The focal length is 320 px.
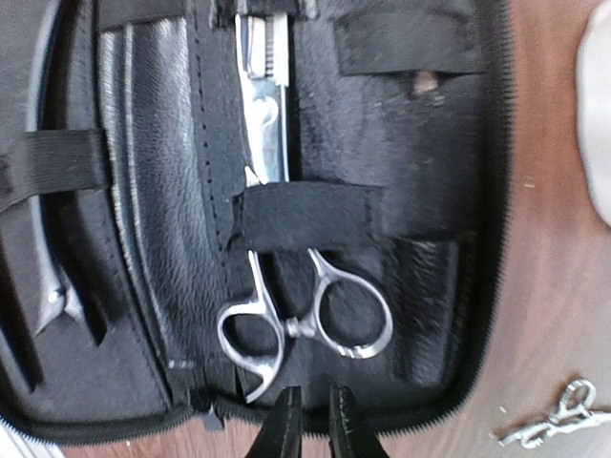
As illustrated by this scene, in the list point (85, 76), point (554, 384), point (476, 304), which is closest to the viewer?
point (85, 76)

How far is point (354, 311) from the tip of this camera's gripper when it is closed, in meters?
0.031

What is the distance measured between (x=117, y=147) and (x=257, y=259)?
5.5 centimetres

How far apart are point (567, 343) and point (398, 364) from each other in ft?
0.330

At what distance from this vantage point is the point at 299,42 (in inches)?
3.09

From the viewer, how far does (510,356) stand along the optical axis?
11.9 cm

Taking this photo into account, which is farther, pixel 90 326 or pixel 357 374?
pixel 357 374

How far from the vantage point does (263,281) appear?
9.3 cm

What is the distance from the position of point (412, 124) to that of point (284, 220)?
0.044 m

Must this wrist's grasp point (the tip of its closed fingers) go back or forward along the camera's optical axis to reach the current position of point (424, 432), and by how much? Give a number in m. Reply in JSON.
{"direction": "forward", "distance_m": 0.038}

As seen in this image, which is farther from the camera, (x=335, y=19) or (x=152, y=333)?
(x=152, y=333)

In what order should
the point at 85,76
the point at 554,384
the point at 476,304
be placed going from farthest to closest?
the point at 554,384, the point at 476,304, the point at 85,76

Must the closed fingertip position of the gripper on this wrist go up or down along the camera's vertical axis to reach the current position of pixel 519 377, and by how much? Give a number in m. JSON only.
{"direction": "down", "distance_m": 0.019}

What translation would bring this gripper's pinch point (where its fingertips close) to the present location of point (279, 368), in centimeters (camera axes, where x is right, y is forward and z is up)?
(-1.2, 1.3, 0.5)

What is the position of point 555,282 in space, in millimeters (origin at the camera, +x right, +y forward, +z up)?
(105, 110, -24)

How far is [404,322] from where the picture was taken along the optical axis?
0.097m

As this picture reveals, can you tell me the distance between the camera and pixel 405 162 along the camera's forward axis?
87 mm

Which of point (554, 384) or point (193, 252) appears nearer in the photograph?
point (193, 252)

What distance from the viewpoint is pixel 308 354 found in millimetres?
105

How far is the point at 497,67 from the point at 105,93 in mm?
118

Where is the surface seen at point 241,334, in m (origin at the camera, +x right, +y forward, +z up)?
(-0.023, 0.102, -0.036)

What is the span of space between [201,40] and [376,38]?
48mm

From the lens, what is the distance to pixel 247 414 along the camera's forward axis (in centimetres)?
10.9

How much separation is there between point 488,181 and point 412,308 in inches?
1.78

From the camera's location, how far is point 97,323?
0.087m

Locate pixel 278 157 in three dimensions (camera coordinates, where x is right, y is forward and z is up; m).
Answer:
(-0.009, 0.086, 0.019)

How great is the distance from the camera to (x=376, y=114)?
83 mm
